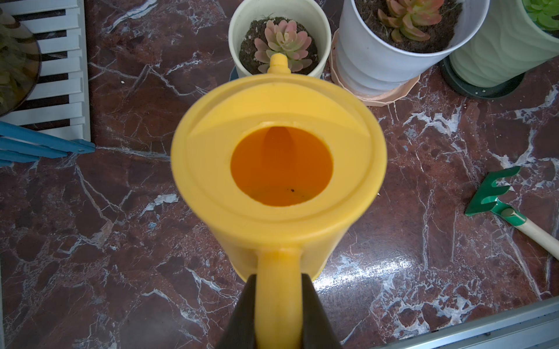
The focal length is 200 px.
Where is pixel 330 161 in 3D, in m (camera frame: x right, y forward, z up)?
(0.022, 0.082, 0.005)

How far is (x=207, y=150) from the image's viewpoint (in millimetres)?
80

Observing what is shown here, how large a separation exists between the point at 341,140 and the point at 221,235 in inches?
2.34

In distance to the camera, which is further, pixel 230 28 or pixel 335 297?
pixel 335 297

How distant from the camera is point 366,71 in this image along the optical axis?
220 millimetres

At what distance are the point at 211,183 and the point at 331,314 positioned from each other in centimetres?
27.1

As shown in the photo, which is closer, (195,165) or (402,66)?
(195,165)

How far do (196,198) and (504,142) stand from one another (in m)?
0.44

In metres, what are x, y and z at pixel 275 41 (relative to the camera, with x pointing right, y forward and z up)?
(-0.003, 0.204, 0.129)

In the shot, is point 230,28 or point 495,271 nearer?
point 230,28

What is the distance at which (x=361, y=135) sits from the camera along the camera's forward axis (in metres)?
0.09

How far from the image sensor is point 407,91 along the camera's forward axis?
0.28 meters

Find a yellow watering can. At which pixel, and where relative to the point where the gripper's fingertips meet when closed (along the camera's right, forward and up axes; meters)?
(278, 105), offset (0.000, -0.004, 0.080)

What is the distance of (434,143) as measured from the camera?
291 mm

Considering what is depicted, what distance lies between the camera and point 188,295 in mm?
258

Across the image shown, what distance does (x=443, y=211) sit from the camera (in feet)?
0.92

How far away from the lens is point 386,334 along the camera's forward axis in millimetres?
258

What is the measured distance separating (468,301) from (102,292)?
489 millimetres
